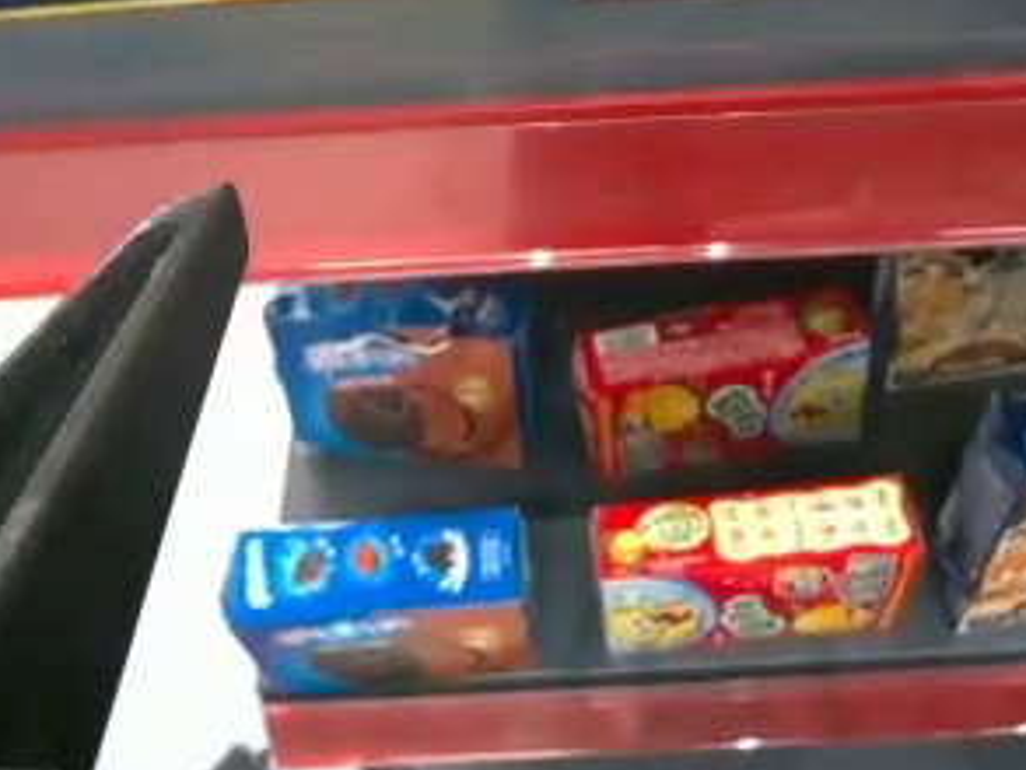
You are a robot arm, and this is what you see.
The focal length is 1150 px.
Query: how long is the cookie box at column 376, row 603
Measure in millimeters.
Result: Estimated 135 mm.
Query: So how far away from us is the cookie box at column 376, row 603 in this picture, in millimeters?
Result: Somewhere near 527 mm.
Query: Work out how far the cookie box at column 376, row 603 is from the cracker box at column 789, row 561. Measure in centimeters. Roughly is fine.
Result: Approximately 19 cm.
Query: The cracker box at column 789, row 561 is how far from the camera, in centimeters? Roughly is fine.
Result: Estimated at 54 cm.
